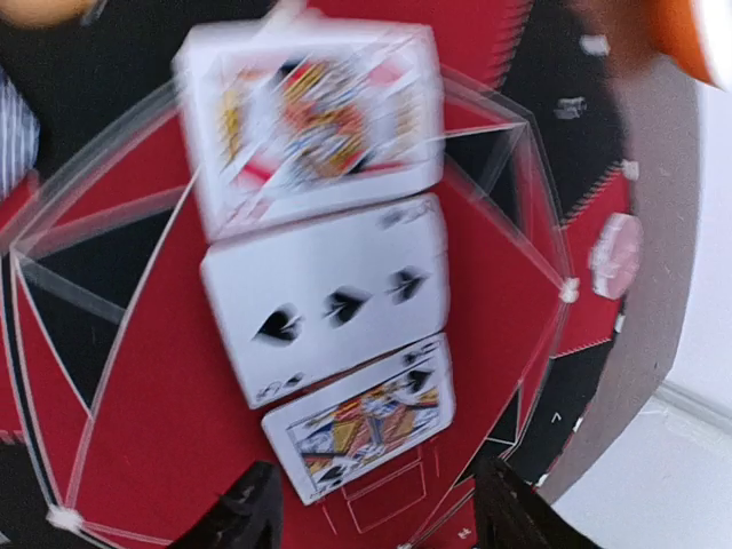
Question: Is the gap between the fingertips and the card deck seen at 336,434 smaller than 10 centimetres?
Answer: Yep

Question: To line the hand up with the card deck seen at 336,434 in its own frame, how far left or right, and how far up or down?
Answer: 1.6 centimetres left / 3.7 centimetres down

